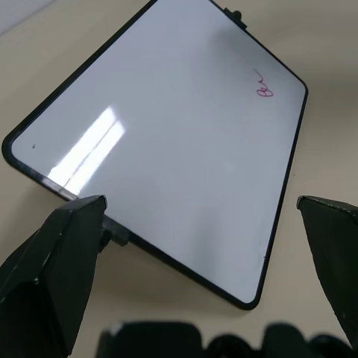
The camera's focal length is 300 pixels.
Operator: Please report the distance between the lens and the small side knob seen at (116,235). A rough figure will do. Tell me briefly.
Robot: Looks like 16 centimetres.
Operator: Is it the spot at pixel (51,127) or the spot at pixel (172,87) that's closer to the camera? Tell me briefly.
Robot: The spot at pixel (51,127), it seems.
Operator: How far away does the spot at pixel (233,82) sit from the point where this was shot? A rough figure will do. Tell me briefly.
Robot: Roughly 27 centimetres.
